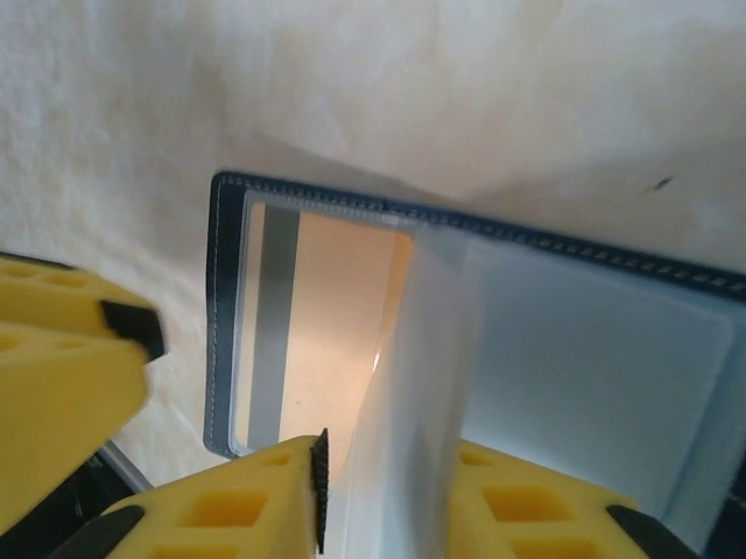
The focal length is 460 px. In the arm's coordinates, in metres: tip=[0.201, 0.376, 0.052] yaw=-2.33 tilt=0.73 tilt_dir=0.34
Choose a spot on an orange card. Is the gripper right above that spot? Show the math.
Orange card: pixel (338, 315)
Spot straight below the gripper: (459, 402)
Error right in the image ≈ -0.037 m
Error up in the image ≈ 0.020 m
Image right, in the arm's axes = (cos(yaw), sin(yaw)) = (cos(-2.33), sin(-2.33)) = (-0.688, -0.725)
Image up, in the arm's axes = (-sin(yaw), cos(yaw)) = (0.725, -0.688)
Move = error right × image right + error up × image up = -0.037 × (-0.688, -0.725) + 0.020 × (0.725, -0.688) = (0.040, 0.013) m
New position = tip + move = (0.201, 0.376) + (0.040, 0.013) = (0.241, 0.389) m
Distance to move = √(0.040² + 0.013²) = 0.042 m
Lined up (within 0.02 m)? 0.042 ≥ 0.02, so no
